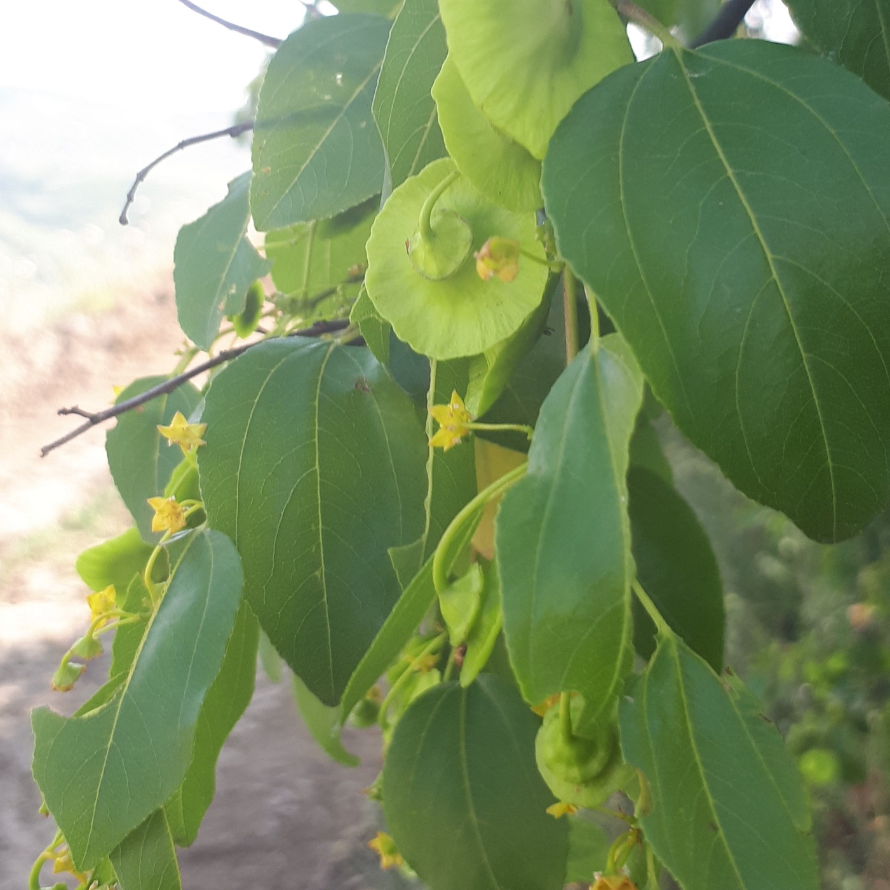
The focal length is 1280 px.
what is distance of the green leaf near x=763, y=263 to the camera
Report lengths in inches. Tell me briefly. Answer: I'd say 4.6 inches.
